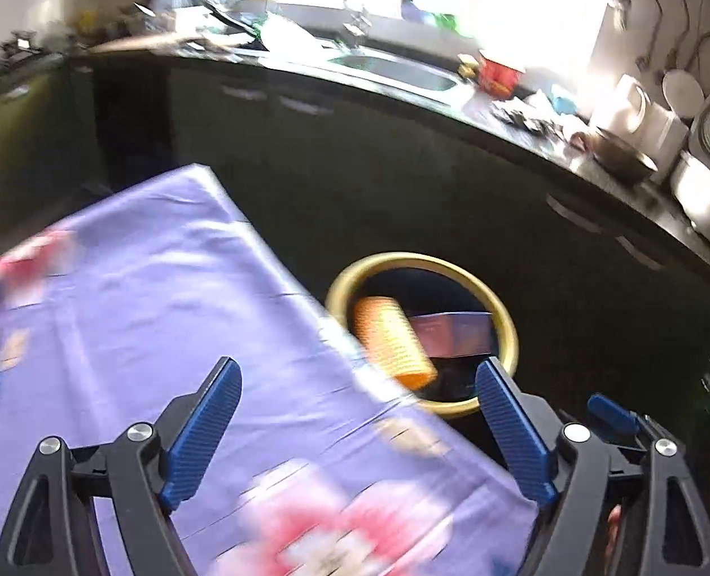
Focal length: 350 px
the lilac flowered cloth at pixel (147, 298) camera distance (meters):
0.293
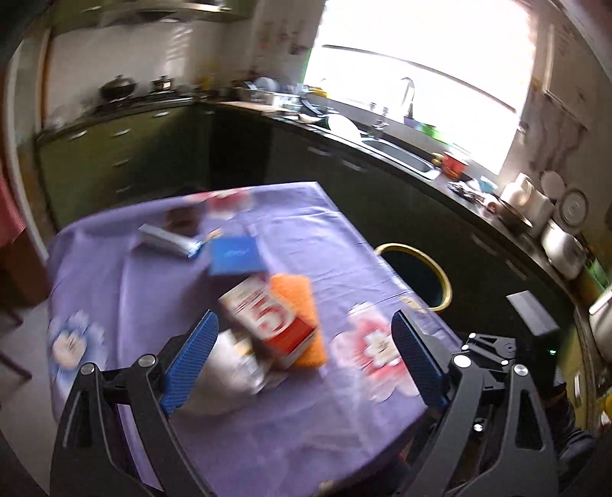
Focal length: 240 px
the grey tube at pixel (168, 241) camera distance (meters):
0.352
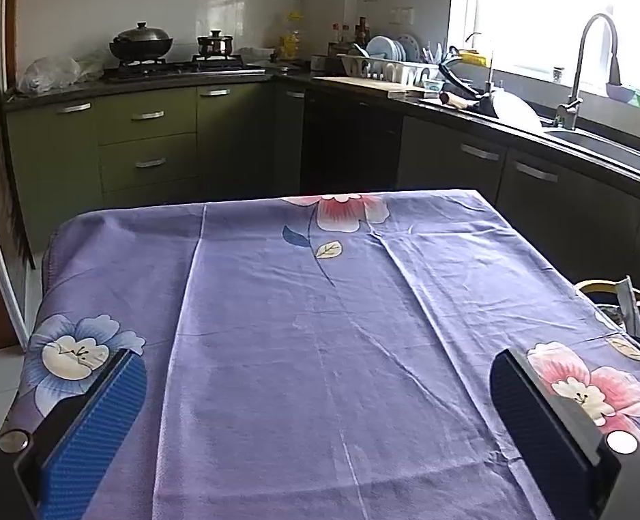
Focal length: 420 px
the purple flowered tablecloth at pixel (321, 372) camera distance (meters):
0.347
